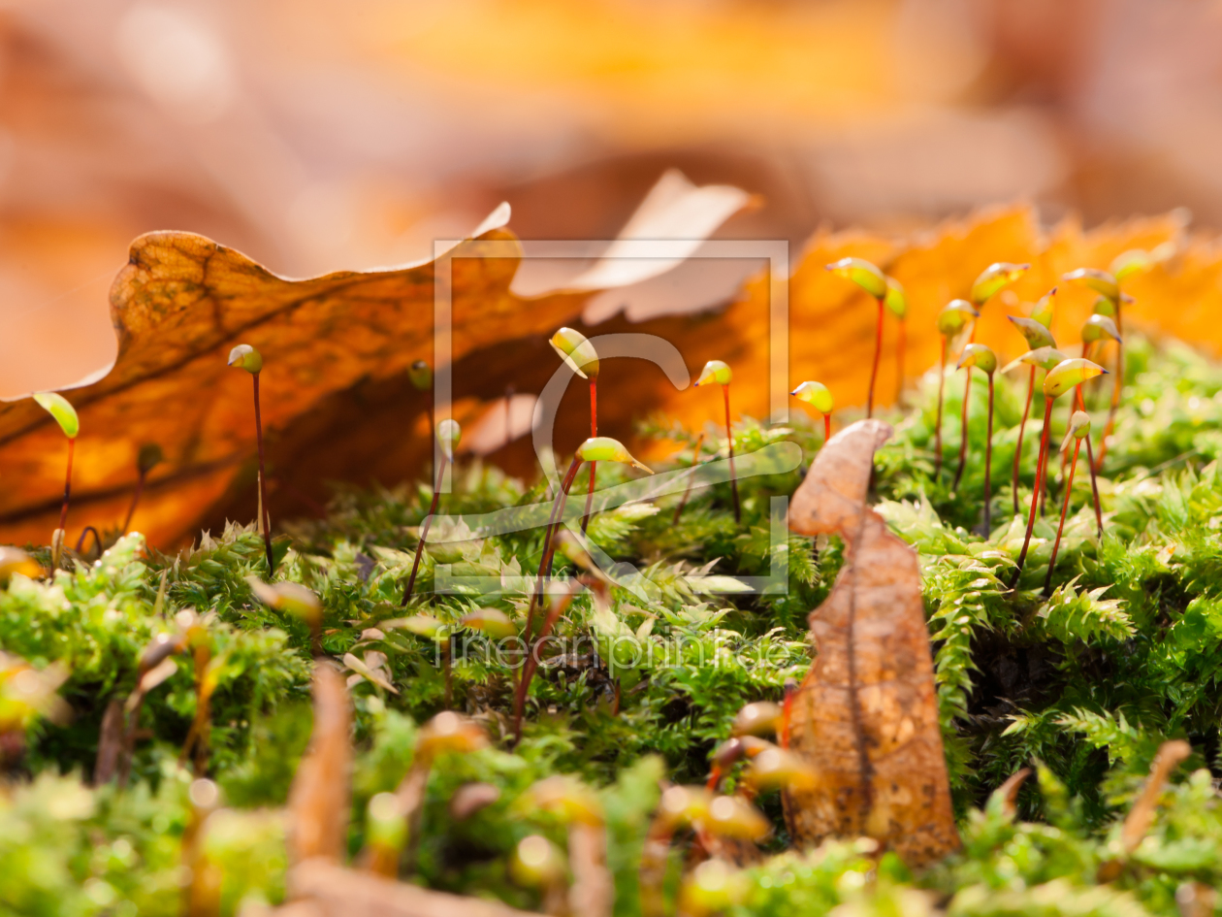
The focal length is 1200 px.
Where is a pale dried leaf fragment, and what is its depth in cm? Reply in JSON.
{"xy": [869, 676], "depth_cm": 7.6}
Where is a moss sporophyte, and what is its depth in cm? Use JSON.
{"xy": [253, 368], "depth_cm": 9.0}
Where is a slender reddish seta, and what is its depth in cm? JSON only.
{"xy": [1051, 393], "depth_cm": 8.7}
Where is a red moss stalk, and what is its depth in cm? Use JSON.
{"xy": [1062, 517], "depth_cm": 9.0}
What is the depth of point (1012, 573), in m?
0.092
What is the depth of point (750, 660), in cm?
8.5
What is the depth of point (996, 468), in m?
0.108
